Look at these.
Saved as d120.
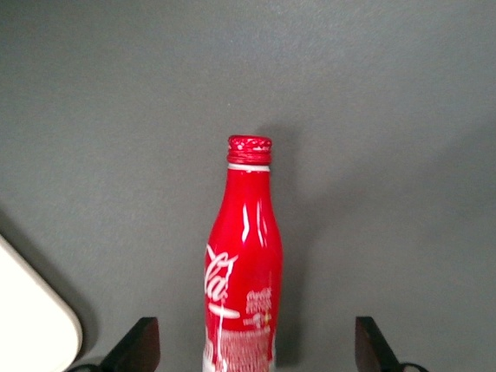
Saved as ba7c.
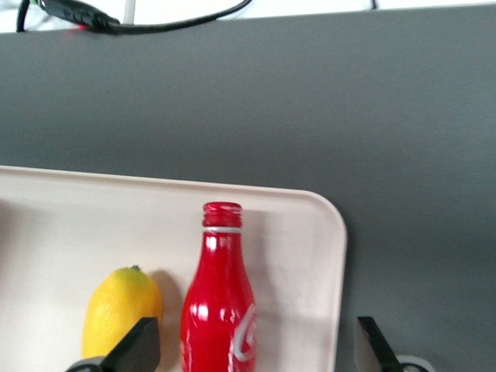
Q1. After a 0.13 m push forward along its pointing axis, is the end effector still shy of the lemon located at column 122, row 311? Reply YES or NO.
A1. NO

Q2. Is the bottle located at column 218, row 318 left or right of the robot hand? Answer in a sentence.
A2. In the photo, the bottle located at column 218, row 318 is found to the left of the gripper.

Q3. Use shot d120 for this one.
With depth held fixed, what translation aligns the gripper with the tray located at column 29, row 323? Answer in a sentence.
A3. The planar move that aligns the end effector with the tray located at column 29, row 323 is 0.179 m to the left and 0.047 m down.

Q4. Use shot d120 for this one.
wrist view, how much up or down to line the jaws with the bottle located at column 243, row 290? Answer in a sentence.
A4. In the end effector frame, the vertical misalignment between the approach axis and the bottle located at column 243, row 290 is 0.005 m up.

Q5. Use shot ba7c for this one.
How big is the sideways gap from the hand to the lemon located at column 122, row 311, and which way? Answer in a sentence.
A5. With respect to the gripper tips, the lateral displacement of the lemon located at column 122, row 311 is 0.101 m to the left.

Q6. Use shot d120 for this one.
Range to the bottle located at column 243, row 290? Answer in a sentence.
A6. From where the picture was taken, the bottle located at column 243, row 290 is about 0.181 m away.

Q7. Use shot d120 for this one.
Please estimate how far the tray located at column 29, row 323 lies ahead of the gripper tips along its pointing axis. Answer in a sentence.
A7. The gripper's remaining advance to be level with the tray located at column 29, row 323 is 0.092 m.

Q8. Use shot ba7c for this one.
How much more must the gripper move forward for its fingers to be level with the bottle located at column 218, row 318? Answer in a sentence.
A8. Ignoring sideways offset, the bottle located at column 218, row 318 is ahead of the fingertips along the tool axis by 0.060 m.

